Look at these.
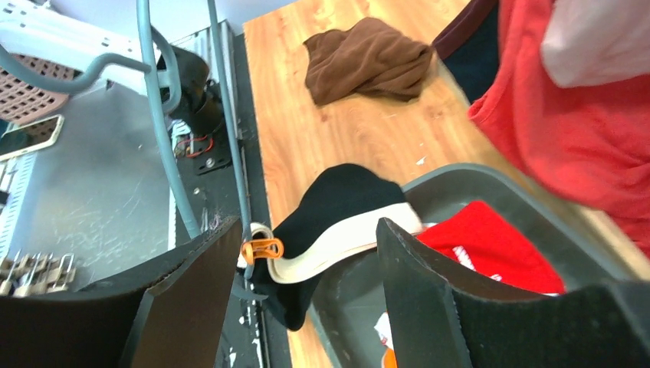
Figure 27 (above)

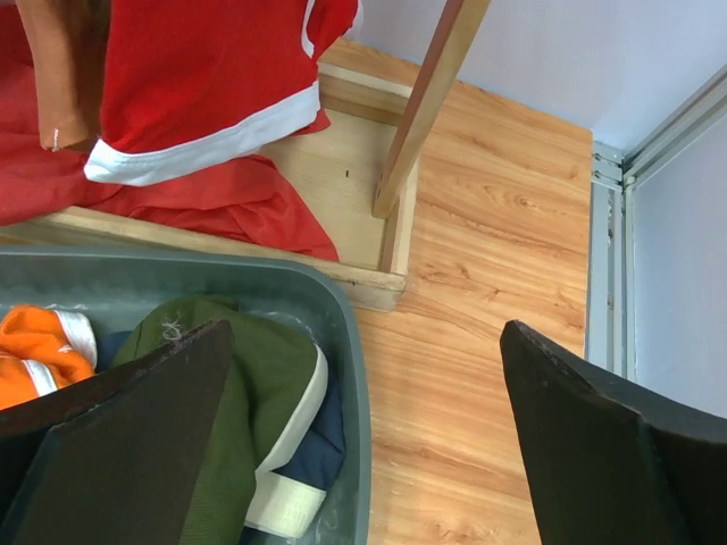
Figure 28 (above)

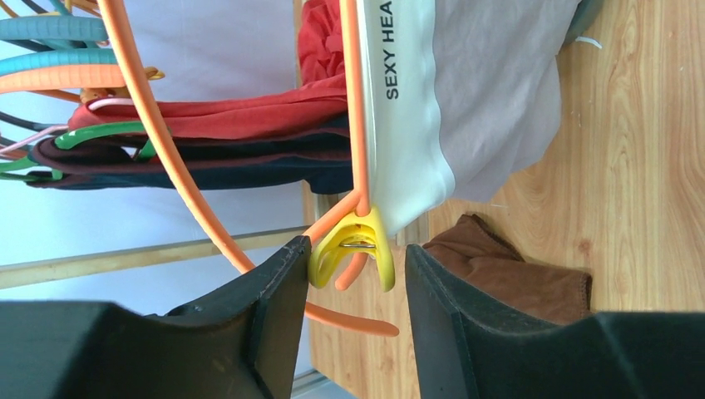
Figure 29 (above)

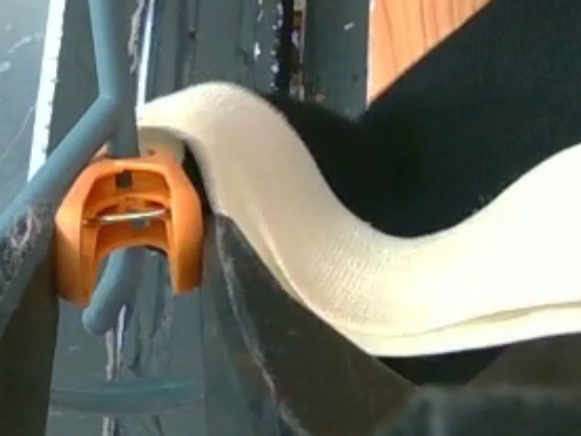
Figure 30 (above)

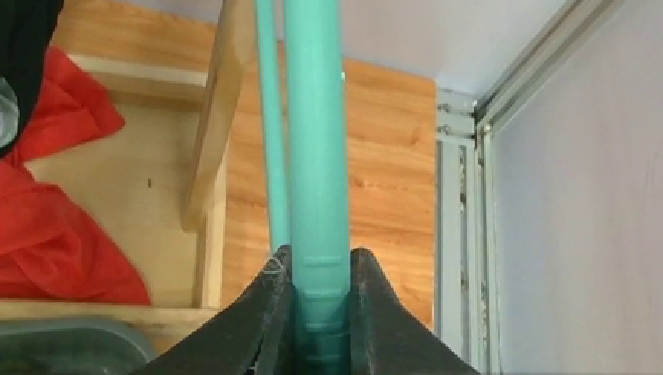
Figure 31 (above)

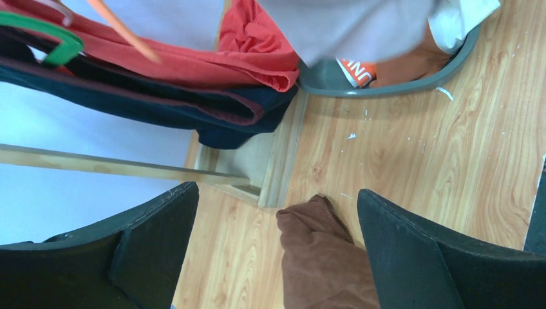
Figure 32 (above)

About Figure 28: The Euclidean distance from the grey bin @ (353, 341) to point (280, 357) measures two inches.
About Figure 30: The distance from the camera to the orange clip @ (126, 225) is six inches.
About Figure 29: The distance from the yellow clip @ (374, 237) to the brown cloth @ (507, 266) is twelve inches.
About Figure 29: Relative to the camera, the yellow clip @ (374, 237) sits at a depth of six inches.
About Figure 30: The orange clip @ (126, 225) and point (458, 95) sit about five inches from each other.
